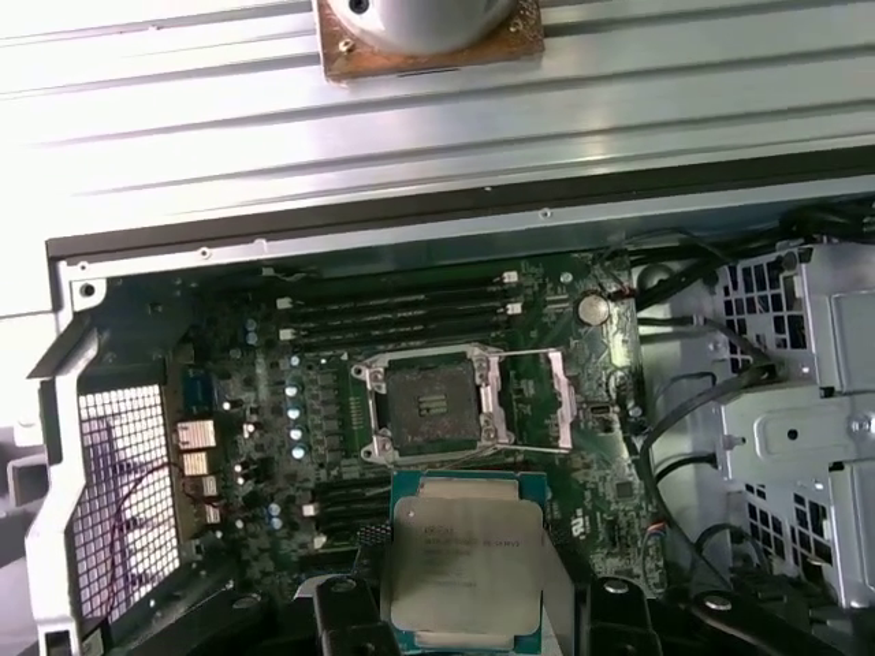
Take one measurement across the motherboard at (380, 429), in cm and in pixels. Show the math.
True size ≈ 28.3 cm
Opposite edges: (216, 438), (643, 417)
Size in pixels = √((643 - 216)² + (438 - 417)²) = 428 px
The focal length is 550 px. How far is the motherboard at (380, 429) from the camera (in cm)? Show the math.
Depth = focal length · true size / size in pixels = 550 · 28.3 / 428 = 36.4 cm
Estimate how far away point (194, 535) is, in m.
0.344
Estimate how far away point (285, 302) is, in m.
0.351
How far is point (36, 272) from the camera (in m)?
0.217
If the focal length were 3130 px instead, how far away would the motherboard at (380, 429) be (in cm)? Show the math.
Depth = focal length · true size / size in pixels = 3130 · 28.3 / 428 = 207.0 cm
